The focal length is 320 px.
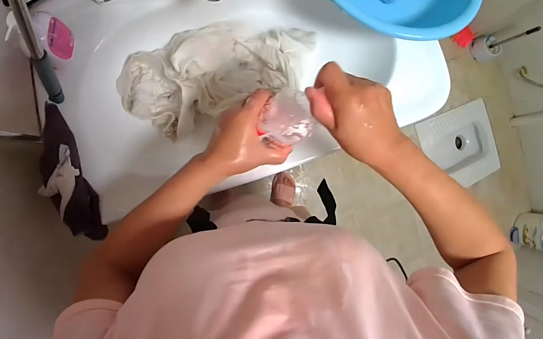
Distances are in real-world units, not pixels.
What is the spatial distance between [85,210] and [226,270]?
0.364 meters

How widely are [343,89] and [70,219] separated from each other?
1.634ft

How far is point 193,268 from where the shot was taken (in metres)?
0.279

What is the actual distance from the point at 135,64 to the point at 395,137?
532 millimetres

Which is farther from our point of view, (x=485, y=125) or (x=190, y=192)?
(x=485, y=125)

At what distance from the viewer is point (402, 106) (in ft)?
1.769

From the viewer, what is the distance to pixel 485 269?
28.8 cm

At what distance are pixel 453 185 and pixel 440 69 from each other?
348 mm

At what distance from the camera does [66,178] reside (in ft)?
1.523

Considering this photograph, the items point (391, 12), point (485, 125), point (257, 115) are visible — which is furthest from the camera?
point (485, 125)

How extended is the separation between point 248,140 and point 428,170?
21.9cm

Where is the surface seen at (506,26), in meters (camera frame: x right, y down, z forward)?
(1.226, -0.696, 1.190)

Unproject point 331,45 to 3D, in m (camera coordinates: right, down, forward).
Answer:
(0.132, -0.270, 0.654)

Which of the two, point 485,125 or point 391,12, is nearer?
point 391,12

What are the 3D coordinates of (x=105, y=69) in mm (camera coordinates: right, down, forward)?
(-321, -186, 534)

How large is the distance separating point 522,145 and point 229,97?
1764mm

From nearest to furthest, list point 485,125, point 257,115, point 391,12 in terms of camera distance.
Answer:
1. point 257,115
2. point 391,12
3. point 485,125

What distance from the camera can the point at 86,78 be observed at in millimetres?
517

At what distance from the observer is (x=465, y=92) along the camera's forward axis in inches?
58.92

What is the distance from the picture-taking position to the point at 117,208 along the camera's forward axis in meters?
0.514

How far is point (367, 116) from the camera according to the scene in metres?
0.313

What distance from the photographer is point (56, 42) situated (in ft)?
1.381
